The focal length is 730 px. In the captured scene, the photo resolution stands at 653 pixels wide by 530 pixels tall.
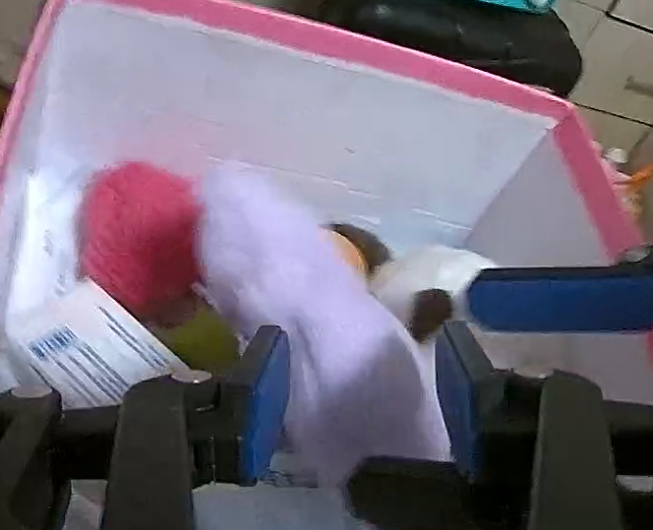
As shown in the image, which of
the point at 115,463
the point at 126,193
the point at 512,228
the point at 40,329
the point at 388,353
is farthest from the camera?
the point at 512,228

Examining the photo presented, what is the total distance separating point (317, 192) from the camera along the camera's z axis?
30.4cm

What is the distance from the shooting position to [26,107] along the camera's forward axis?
7.37 inches

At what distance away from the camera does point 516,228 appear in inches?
11.83

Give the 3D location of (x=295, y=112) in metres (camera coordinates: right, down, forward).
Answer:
(-0.012, -0.057, 0.269)

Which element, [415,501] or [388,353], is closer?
[415,501]

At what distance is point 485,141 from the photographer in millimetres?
290

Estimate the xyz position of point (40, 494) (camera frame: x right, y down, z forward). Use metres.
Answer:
(-0.035, 0.029, 0.082)

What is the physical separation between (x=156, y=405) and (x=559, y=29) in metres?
0.937

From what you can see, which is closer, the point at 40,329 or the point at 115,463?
the point at 115,463

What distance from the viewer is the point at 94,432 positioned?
0.326 ft

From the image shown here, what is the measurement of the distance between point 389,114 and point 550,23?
2.413ft

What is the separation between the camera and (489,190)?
312 millimetres

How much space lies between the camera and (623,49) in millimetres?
1154

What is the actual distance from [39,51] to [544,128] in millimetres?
196

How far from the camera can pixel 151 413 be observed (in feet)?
0.318

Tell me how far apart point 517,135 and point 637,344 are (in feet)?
0.338

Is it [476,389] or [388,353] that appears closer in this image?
[476,389]

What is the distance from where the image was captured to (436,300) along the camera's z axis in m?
0.240

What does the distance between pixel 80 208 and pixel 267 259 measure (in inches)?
5.55

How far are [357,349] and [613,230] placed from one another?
0.442 ft

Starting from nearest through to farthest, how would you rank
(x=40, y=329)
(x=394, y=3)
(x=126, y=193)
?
(x=40, y=329) < (x=126, y=193) < (x=394, y=3)

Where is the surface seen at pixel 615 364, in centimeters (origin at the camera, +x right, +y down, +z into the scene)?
(9.9, 3.6, 23.8)
